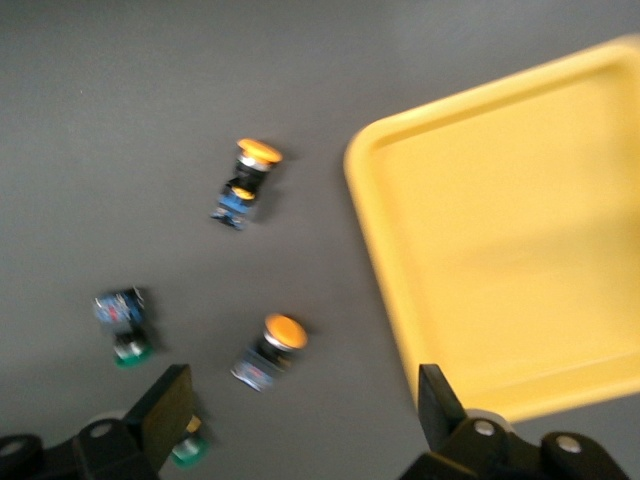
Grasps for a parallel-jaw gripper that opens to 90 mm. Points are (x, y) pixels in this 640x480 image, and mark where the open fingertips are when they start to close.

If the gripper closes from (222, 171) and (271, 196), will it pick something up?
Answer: Yes

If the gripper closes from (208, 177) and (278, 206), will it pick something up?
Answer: Yes

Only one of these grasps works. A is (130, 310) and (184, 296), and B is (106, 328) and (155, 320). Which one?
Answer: B

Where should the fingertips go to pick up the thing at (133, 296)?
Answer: [[101, 335], [166, 321]]

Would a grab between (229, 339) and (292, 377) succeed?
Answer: Yes

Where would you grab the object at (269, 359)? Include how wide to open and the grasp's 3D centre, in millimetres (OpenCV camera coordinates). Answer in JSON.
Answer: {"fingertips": [[247, 332], [295, 364]], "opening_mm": 62, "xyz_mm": [-54, 114, 414]}

